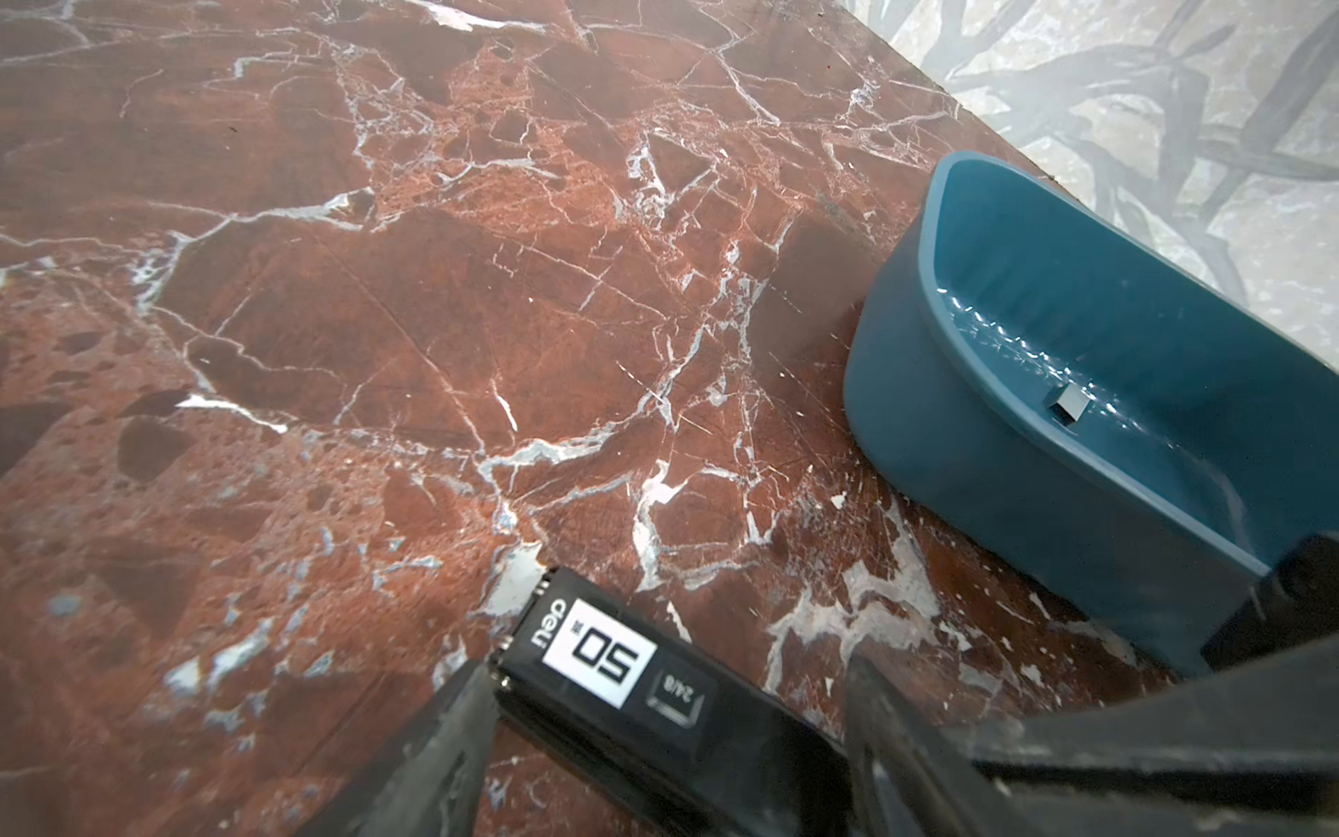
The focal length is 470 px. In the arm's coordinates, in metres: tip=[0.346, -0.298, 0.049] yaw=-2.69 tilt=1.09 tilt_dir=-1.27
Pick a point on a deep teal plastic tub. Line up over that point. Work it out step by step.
Deep teal plastic tub: pixel (1146, 507)
Where the gripper would land: (659, 689)
Gap right in the picture ≈ 0.131 m
Gap up in the picture ≈ 0.041 m
Picture right, in the arm's axes = (cos(yaw), sin(yaw)) = (cos(-2.69), sin(-2.69)) = (-0.900, -0.436)
Picture up, in the arm's axes = (-sin(yaw), cos(yaw)) = (0.436, -0.900)
Move = gap right × picture right + gap up × picture up = 0.131 × (-0.900, -0.436) + 0.041 × (0.436, -0.900) = (-0.100, -0.094) m
Target = tip + move = (0.346, -0.298) + (-0.100, -0.094) = (0.246, -0.392) m
Length of the move = √((-0.100)² + (-0.094)²) = 0.137 m
Lined up before moving (within 0.02 m)? 0.137 ≥ 0.02, so no
